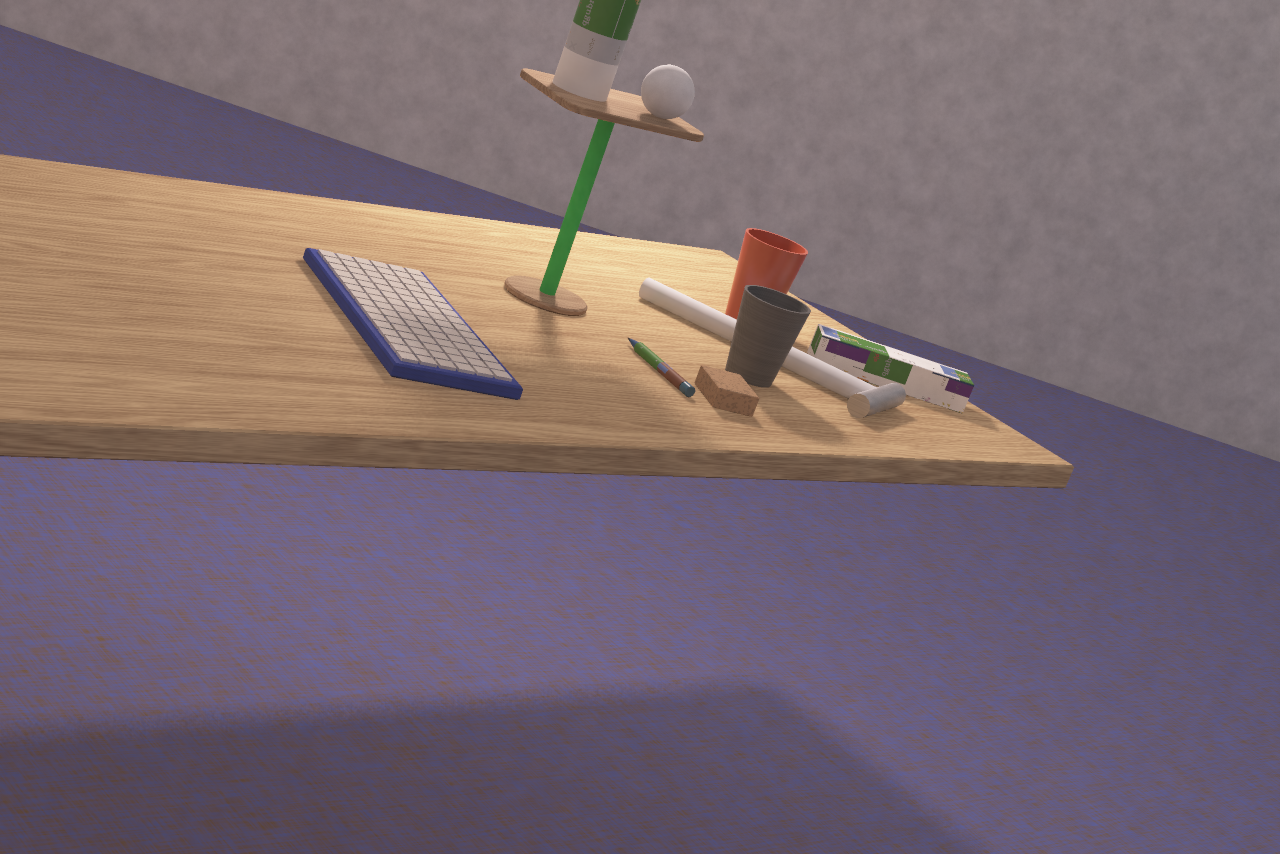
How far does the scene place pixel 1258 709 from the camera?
3875 millimetres

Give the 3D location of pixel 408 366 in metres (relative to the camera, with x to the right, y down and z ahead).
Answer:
(-0.207, -0.054, 1.968)

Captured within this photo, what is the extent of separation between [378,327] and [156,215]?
0.993ft

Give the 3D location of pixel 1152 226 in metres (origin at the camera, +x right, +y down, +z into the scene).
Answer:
(1.300, -0.508, 5.580)

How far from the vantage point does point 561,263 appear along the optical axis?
2367 mm

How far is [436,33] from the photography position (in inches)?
213.90

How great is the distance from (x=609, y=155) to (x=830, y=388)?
3175 mm

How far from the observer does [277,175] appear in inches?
196.39

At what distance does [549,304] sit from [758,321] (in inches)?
8.79

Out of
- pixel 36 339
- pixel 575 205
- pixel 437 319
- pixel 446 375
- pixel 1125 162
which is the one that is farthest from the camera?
pixel 1125 162

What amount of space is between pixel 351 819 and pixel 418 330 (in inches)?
26.57

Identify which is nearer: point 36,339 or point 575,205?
point 36,339

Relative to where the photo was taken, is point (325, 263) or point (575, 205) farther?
point (575, 205)

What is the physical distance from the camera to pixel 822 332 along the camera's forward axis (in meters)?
2.517

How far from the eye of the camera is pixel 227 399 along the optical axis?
5.820ft

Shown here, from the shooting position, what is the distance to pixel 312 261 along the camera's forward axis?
218.5 centimetres

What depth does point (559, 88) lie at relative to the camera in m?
2.283
